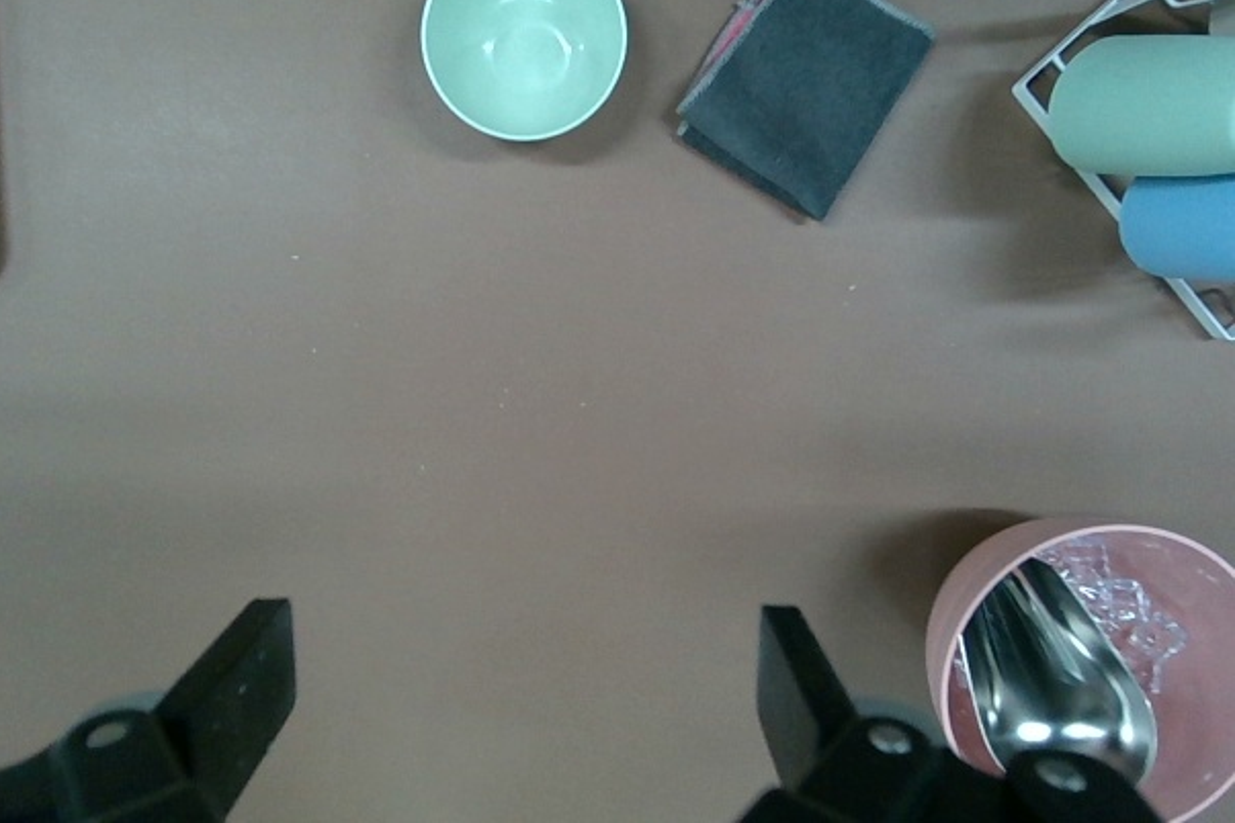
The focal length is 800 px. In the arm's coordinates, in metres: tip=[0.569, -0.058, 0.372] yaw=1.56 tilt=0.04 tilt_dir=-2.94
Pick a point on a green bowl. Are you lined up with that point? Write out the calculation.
Green bowl: at (523, 25)
Where the gripper would land: (568, 378)
Error right in the picture ≈ -0.025 m
Error up in the picture ≈ 0.229 m
Picture right, in the arm's axes = (cos(yaw), sin(yaw)) = (cos(1.56), sin(1.56)) = (0.011, 1.000)
Picture up, in the arm's axes = (-sin(yaw), cos(yaw)) = (-1.000, 0.011)
Move = error right × picture right + error up × picture up = -0.025 × (0.011, 1.000) + 0.229 × (-1.000, 0.011) = (-0.229, -0.022) m
Target = tip + move = (0.569, -0.058) + (-0.229, -0.022) = (0.340, -0.080) m
Distance to move = √((-0.229)² + (-0.022)²) = 0.230 m
Lined up (within 0.02 m)? 0.230 ≥ 0.02, so no
